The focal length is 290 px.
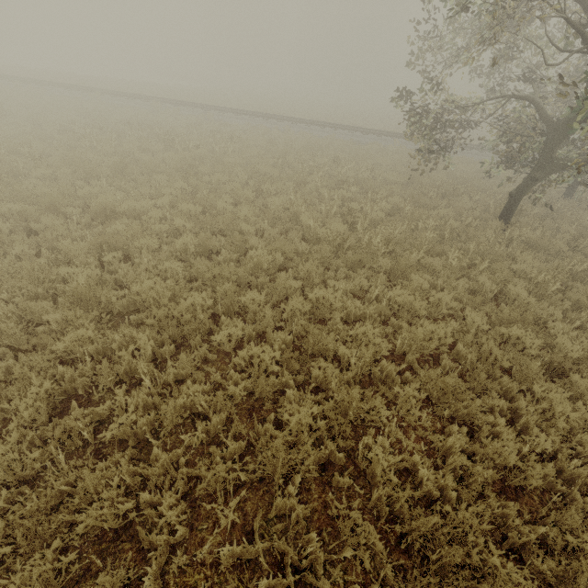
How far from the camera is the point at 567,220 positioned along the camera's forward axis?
1103 centimetres

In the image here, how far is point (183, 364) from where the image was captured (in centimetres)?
458

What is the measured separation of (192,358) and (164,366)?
1.42 ft

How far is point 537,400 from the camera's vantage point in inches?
189

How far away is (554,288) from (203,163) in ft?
43.3

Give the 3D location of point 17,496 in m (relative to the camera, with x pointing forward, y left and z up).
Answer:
(3.08, 2.89, -2.12)

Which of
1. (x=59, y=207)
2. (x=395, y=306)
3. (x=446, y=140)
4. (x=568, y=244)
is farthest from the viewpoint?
(x=446, y=140)

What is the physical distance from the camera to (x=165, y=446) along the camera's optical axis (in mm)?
3805

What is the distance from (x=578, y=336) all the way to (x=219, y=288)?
714cm

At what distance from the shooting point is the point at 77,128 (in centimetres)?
1447

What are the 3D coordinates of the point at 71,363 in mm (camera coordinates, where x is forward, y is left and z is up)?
(4621, 3502, -1090)

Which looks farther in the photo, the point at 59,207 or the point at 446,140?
the point at 446,140

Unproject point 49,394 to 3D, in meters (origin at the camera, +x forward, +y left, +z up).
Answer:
(3.95, 3.29, -1.35)

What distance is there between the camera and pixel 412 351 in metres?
5.45

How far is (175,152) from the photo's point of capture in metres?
13.7

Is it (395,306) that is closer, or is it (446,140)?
(395,306)

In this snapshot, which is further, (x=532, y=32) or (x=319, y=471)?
(x=532, y=32)

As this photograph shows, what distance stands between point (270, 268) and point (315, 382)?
2905 mm

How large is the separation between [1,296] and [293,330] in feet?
16.9

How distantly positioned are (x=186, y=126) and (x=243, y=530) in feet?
64.7

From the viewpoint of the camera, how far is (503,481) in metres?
3.93

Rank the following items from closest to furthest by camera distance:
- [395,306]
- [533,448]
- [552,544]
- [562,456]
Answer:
1. [552,544]
2. [562,456]
3. [533,448]
4. [395,306]
